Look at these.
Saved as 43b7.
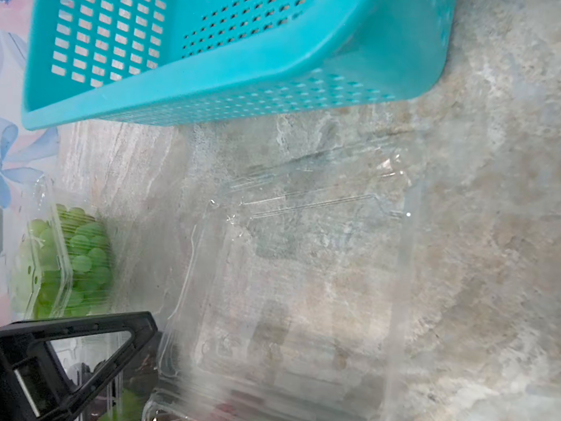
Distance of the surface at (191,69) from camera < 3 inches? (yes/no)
No

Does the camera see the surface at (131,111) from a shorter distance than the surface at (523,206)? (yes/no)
No

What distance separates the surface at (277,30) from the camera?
4.3 inches

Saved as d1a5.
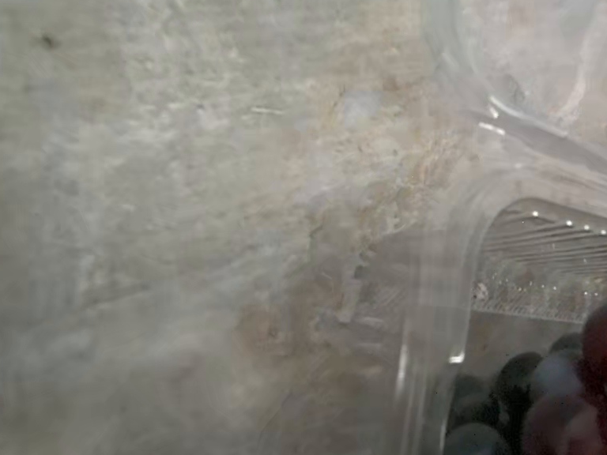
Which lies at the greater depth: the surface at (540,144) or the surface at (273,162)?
The surface at (540,144)

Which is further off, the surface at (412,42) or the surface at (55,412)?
The surface at (412,42)

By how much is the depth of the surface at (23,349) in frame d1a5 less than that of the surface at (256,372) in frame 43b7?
5.4 inches

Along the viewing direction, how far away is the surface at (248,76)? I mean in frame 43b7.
4.6 inches

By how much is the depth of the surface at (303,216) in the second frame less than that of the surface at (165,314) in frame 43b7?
8.6 inches

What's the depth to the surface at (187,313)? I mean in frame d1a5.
5.0 inches

